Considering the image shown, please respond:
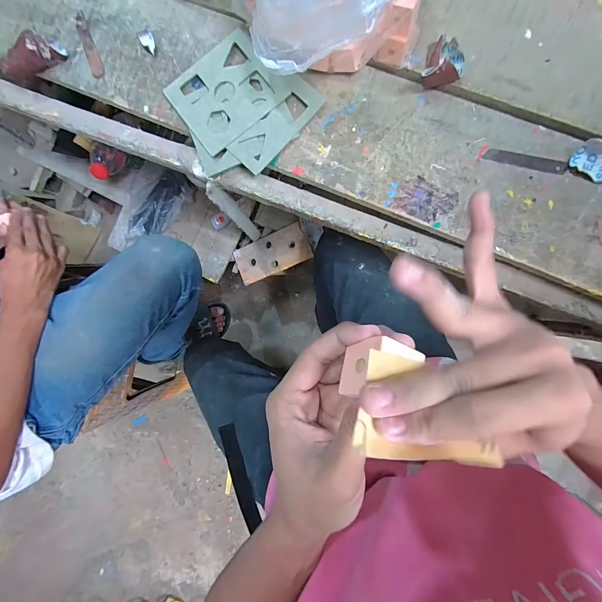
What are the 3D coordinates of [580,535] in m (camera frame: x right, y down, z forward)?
(0.177, 0.149, 0.192)

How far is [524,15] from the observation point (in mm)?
395

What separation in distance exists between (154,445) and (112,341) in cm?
89.7

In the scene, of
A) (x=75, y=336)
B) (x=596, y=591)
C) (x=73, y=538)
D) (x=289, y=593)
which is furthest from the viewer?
(x=73, y=538)

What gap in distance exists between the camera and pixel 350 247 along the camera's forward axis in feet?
1.748

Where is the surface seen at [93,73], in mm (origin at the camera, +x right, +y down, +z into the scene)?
(-305, -335, 445)

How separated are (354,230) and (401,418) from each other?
0.328 m

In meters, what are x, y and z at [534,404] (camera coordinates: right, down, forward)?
(0.101, 0.045, 0.130)

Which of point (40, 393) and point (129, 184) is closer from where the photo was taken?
point (40, 393)

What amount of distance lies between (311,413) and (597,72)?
0.550 meters

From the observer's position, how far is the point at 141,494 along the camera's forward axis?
1.133 meters

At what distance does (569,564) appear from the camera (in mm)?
174

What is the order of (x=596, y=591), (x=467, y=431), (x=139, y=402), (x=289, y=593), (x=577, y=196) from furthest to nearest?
(x=139, y=402) → (x=577, y=196) → (x=289, y=593) → (x=596, y=591) → (x=467, y=431)

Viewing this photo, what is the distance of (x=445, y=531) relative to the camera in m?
0.216

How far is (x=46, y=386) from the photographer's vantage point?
43.4 centimetres

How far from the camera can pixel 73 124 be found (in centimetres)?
47.8

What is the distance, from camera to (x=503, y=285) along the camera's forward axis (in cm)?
40.5

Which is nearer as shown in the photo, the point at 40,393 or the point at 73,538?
the point at 40,393

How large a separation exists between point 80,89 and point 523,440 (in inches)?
25.78

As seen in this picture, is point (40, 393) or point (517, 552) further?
point (40, 393)

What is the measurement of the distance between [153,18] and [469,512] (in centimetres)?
70.1

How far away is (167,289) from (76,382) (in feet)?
0.609

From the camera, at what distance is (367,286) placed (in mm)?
499
